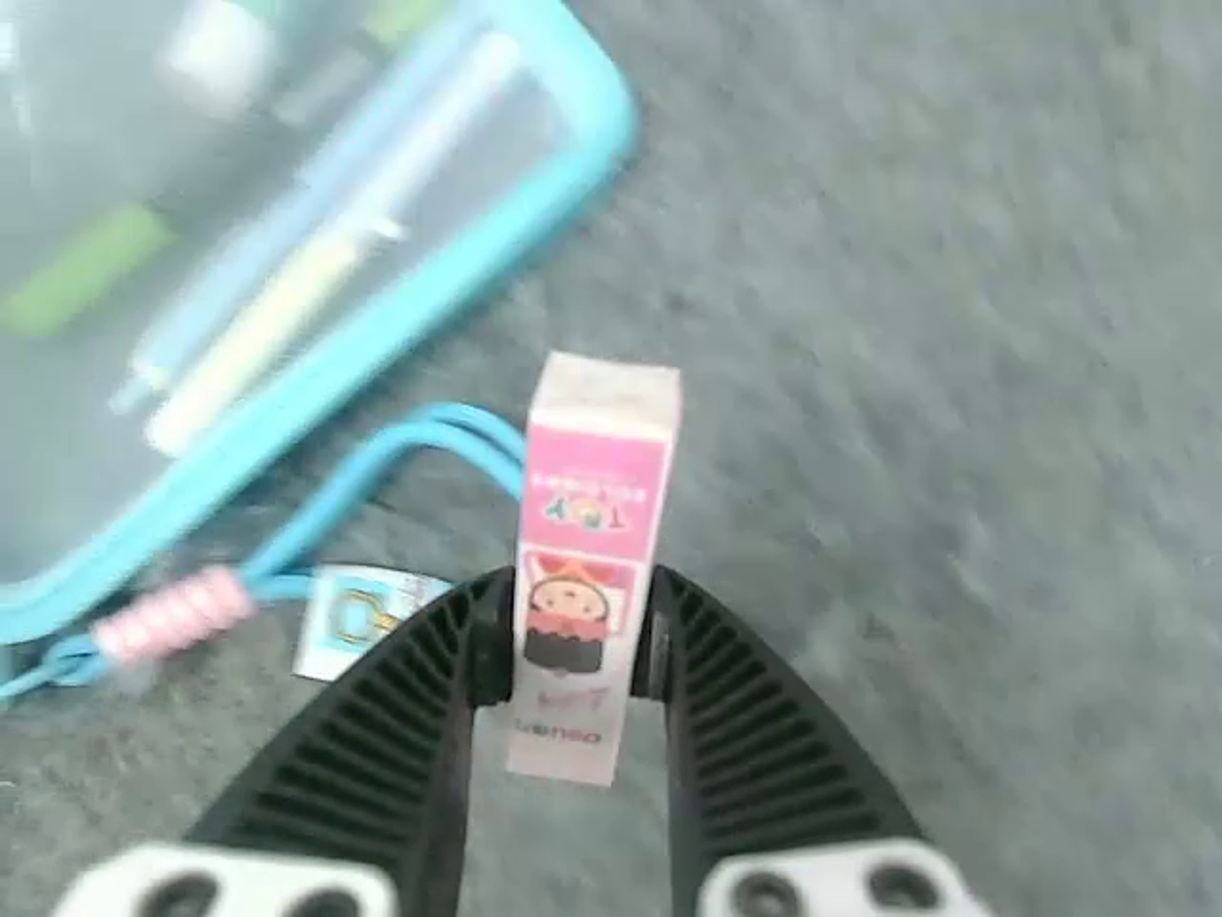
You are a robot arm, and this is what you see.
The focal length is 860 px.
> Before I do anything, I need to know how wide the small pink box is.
That'd be about 18mm.
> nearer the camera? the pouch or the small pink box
Looks like the small pink box.
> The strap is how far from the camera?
Close to 215mm.
